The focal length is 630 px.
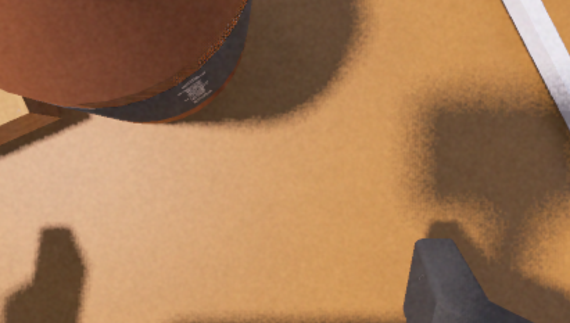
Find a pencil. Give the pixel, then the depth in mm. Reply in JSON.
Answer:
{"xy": [556, 67], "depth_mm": 163}

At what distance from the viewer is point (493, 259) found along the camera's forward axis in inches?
6.73

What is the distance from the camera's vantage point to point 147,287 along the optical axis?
163mm

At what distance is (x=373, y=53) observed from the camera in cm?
16.7

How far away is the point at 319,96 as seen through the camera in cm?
16.6

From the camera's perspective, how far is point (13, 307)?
16.0 centimetres
